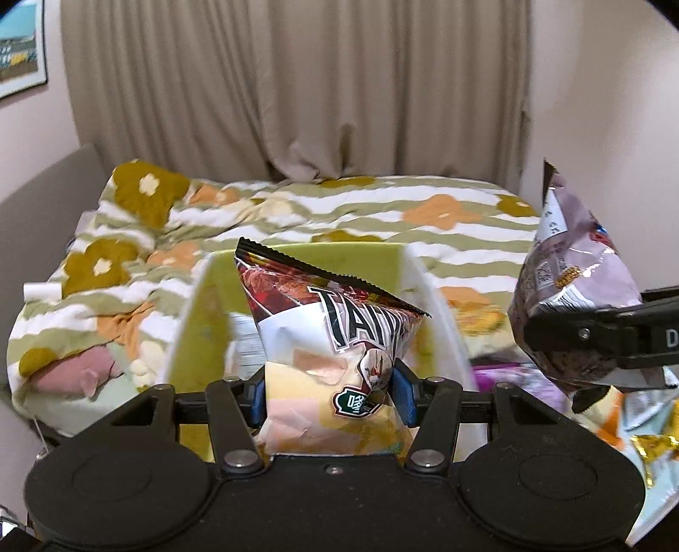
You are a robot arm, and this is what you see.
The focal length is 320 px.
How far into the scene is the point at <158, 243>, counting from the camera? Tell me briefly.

Roughly 97.9 centimeters.

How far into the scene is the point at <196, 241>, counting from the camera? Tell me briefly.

Roughly 96.7 centimeters.

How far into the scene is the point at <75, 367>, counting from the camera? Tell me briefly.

Roughly 54.2 centimeters.

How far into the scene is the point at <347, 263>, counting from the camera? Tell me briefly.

Roughly 38.6 centimeters.

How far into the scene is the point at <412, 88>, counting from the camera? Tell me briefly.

Roughly 112.7 centimeters.

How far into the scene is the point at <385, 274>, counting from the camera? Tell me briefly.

Roughly 39.1 centimeters.

